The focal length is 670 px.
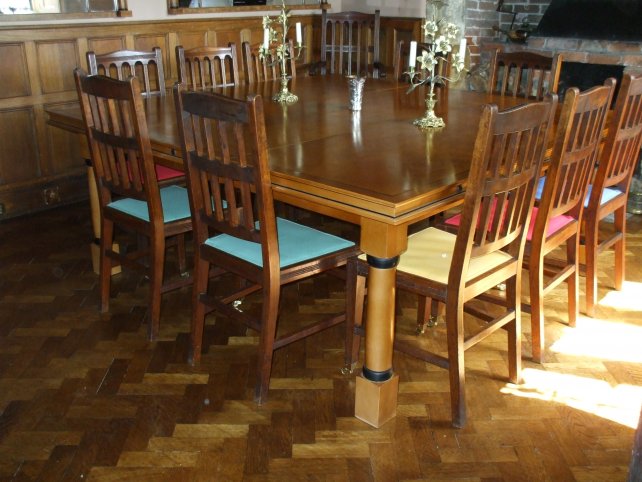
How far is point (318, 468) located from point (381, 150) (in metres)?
1.07

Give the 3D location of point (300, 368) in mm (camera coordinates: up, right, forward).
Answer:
(-467, -75, 2438)

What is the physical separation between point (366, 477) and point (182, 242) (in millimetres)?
1629

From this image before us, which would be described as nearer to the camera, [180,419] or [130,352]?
[180,419]

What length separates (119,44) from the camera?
13.6ft

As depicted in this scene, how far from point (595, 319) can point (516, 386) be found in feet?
2.24

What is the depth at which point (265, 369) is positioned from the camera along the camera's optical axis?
2.21 meters

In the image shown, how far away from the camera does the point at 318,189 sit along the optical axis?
198 centimetres

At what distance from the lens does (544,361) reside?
249 centimetres

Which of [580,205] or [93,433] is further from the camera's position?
[580,205]

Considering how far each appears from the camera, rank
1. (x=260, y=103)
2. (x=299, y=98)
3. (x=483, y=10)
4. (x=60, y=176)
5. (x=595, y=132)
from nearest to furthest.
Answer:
(x=260, y=103)
(x=595, y=132)
(x=299, y=98)
(x=60, y=176)
(x=483, y=10)

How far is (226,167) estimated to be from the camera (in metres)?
2.05

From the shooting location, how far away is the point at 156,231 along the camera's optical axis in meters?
2.53

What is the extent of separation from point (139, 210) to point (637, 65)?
314cm

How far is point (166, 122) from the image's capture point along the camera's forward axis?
2750 mm

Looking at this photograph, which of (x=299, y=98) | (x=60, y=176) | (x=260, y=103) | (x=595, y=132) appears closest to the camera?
(x=260, y=103)

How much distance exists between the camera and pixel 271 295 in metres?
2.11

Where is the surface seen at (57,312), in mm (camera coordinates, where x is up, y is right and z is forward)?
(-304, -1122, 2832)

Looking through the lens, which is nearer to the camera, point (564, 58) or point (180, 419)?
point (180, 419)

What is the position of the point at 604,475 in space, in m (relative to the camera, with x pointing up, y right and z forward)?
(-0.67, 0.81, 1.91)

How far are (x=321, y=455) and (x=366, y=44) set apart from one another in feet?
11.9

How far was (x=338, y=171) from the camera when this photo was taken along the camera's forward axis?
2076 millimetres

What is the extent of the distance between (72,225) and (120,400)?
6.07 ft
